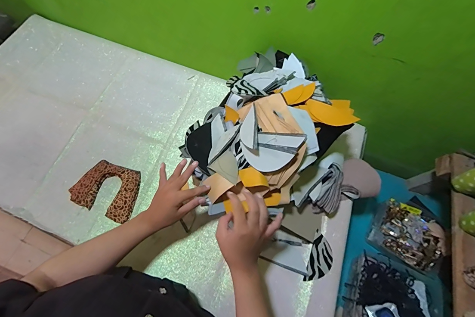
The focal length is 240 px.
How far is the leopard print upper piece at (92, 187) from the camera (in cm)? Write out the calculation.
Edges: (68, 189), (132, 211)
Physical size ≈ 17.6 cm
Size in pixels = sqrt((132 - 68)^2 + (211 - 189)^2) = 68 px
Depth = focal length * physical size / size in pixels = 240 * 17.6 / 68 = 62.1 cm
